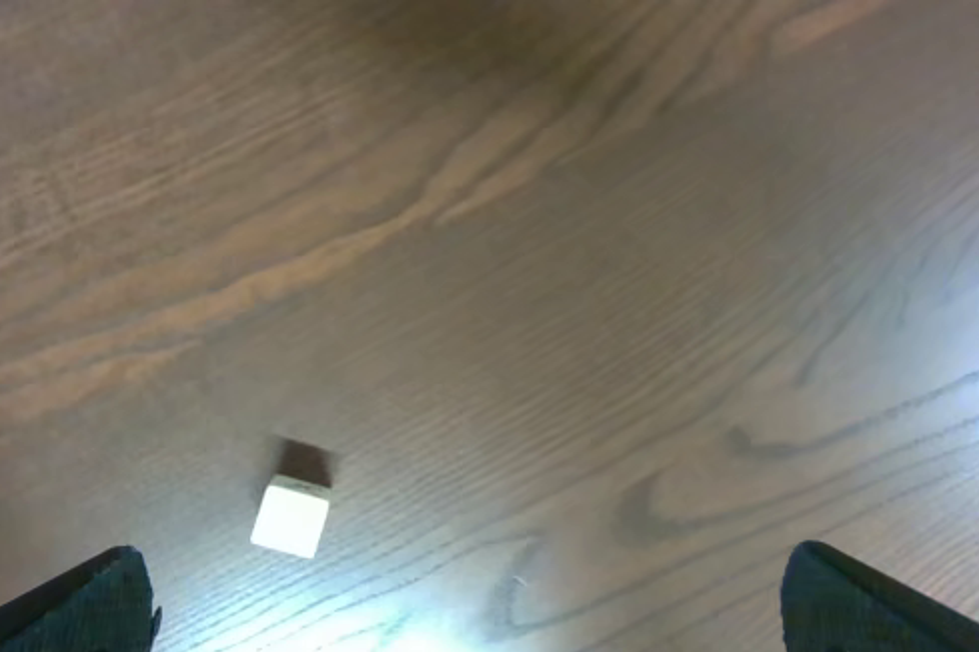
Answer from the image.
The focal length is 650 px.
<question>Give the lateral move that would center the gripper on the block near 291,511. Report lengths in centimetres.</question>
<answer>Looks like 8.1 cm to the left.</answer>
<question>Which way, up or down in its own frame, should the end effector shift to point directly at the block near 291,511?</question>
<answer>You'd move down.</answer>
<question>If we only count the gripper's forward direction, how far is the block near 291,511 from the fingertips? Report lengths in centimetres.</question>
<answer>About 18.3 cm.</answer>
